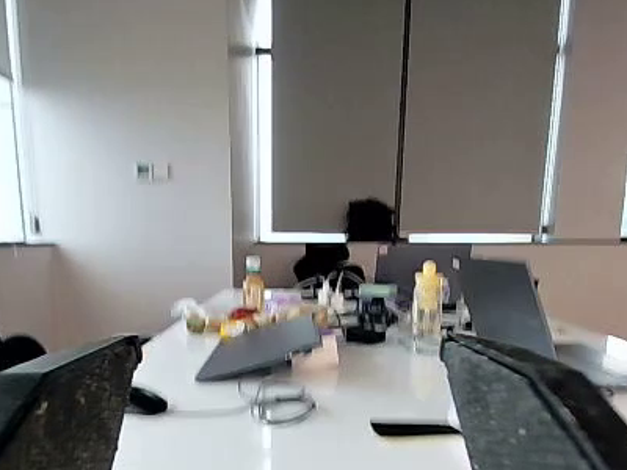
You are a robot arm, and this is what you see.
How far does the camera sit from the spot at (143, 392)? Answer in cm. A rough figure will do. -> Roughly 66 centimetres.
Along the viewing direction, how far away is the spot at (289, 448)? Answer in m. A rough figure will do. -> Roughly 0.55 metres from the viewpoint.
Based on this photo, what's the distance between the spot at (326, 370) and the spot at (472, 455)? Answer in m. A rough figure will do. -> approx 0.84 metres
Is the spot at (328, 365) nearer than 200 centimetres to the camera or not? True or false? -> True.
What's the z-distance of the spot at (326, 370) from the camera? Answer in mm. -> Its depth is about 887 millimetres.
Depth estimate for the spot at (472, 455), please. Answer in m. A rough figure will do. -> Estimated at 0.08 metres.
